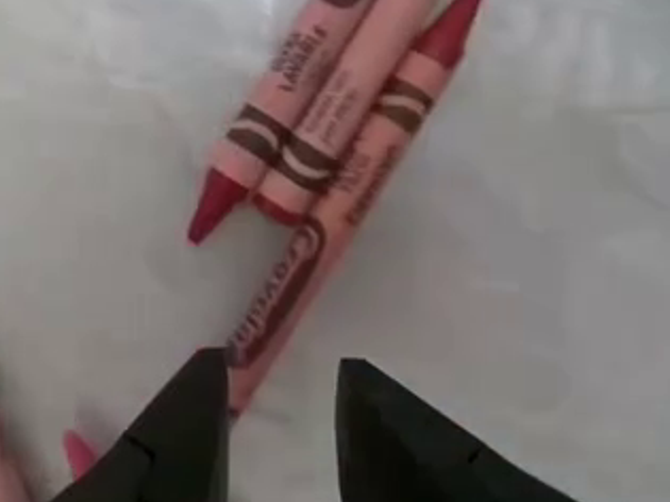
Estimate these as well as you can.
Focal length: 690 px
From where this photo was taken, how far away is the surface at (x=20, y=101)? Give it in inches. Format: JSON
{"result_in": 4.4}

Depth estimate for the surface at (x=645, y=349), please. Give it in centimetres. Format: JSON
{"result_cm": 12.2}

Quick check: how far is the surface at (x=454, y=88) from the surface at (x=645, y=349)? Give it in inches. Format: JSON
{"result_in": 2.1}

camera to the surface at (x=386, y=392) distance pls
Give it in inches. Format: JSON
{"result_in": 3.6}

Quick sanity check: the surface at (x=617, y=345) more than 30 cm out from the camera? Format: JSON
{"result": false}

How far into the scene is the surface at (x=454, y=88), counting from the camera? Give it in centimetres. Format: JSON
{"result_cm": 11.7}

